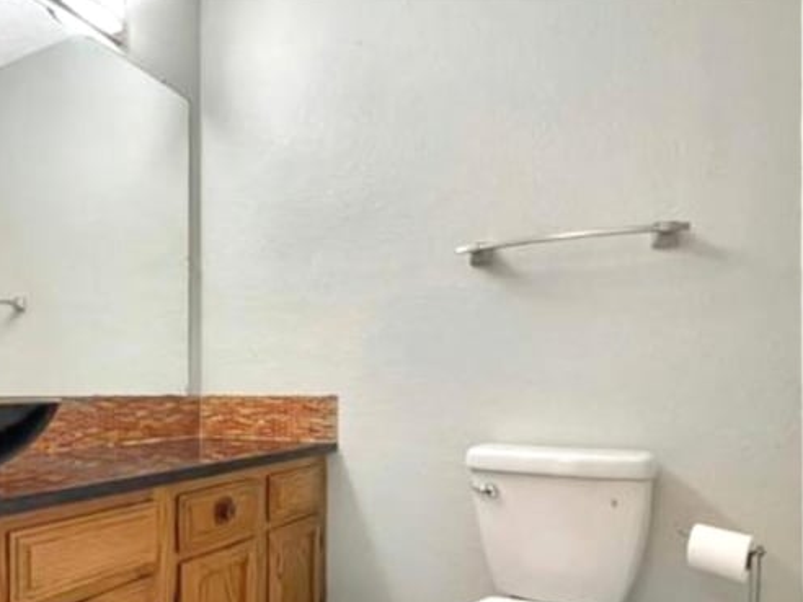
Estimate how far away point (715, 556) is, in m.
1.268
